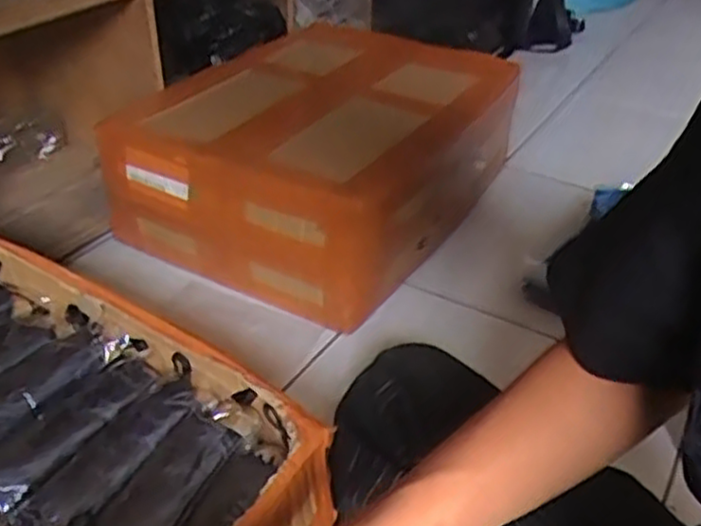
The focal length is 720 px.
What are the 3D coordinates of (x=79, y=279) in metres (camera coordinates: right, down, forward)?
(-0.244, 0.015, 0.650)

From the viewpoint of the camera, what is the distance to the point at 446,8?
1620 mm

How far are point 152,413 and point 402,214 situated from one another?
38.2 centimetres

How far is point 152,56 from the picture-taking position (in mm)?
1024

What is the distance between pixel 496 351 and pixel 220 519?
17.49 inches

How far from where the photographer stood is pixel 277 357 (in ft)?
2.92

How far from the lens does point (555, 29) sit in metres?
1.74

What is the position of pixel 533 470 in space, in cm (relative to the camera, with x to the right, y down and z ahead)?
(10.1, 11.5, 39.9)

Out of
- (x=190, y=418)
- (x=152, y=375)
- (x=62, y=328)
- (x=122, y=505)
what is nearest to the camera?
(x=122, y=505)

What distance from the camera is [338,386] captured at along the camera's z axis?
862mm

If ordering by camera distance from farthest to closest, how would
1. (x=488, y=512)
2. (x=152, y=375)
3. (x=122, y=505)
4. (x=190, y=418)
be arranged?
(x=152, y=375) > (x=190, y=418) > (x=122, y=505) > (x=488, y=512)

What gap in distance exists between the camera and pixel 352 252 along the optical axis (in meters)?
0.83

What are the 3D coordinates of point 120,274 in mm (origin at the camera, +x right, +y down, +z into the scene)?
(-308, 16, 970)

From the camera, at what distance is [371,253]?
0.84 meters

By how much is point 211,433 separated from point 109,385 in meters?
0.13

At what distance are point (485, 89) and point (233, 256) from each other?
48.2cm

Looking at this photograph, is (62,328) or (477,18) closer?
(62,328)

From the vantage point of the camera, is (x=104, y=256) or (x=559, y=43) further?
(x=559, y=43)

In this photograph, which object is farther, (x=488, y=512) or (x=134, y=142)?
(x=134, y=142)

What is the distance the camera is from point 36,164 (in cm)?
103.7

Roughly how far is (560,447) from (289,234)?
0.48 metres

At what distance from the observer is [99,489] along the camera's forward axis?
552mm

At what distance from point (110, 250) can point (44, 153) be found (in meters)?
0.20
